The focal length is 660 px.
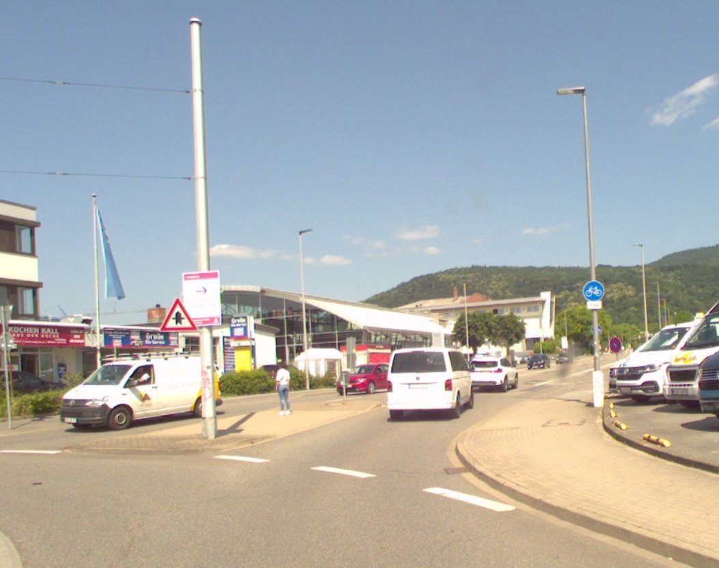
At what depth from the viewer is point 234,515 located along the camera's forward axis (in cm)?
712

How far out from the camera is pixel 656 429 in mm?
10555

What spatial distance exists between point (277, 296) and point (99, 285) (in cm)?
4390

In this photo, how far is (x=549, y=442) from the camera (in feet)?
35.9

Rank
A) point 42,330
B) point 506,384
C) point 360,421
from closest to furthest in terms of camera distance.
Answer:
point 360,421, point 506,384, point 42,330

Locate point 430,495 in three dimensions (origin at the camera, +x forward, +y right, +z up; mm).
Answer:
(7565, 866, -2474)

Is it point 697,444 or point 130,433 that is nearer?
point 697,444

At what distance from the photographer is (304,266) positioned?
3932 cm

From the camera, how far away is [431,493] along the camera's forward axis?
25.1 feet

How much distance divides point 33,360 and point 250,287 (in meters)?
32.5

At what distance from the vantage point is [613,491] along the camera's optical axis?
6633 millimetres

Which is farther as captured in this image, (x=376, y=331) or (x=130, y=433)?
(x=376, y=331)

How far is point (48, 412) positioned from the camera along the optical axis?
77.5 feet

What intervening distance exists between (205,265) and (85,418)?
6.45m

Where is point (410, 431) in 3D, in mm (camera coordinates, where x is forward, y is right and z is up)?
(15427, 1274, -3478)

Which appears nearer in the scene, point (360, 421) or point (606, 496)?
point (606, 496)

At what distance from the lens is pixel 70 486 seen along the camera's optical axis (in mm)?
9798

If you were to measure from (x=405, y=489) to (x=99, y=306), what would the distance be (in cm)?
2138

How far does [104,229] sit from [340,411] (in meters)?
12.4

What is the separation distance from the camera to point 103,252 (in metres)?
26.9

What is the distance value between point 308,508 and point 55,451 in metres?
10.8

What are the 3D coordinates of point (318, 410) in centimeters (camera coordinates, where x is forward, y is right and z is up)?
(2201, -125, -421)

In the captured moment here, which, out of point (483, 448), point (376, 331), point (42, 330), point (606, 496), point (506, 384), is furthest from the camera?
point (376, 331)
